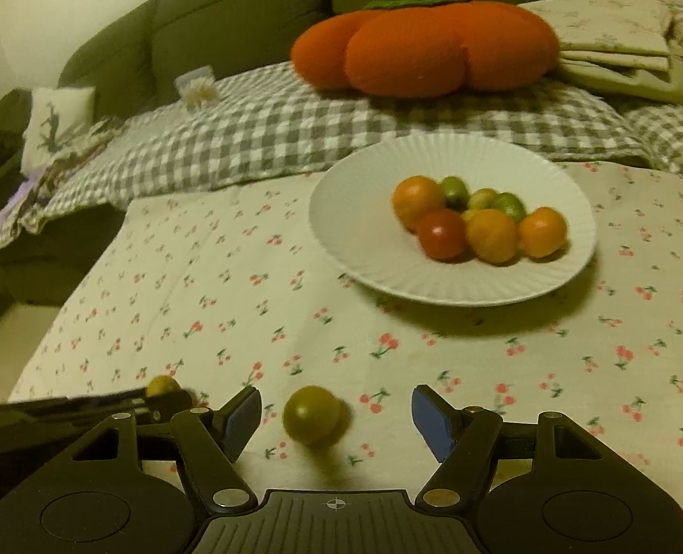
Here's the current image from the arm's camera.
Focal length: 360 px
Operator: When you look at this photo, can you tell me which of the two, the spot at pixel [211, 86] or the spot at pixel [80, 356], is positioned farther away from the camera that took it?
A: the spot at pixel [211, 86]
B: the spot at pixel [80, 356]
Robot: A
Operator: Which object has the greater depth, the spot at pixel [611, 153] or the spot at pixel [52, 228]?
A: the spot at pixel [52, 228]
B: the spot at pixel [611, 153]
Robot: A
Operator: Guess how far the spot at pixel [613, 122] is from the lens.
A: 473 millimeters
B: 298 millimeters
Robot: B
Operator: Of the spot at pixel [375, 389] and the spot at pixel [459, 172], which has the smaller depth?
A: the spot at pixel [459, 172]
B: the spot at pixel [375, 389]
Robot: B
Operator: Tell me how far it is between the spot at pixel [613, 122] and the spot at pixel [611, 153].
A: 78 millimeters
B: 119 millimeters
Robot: A
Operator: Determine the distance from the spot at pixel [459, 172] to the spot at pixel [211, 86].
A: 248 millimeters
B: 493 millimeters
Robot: B
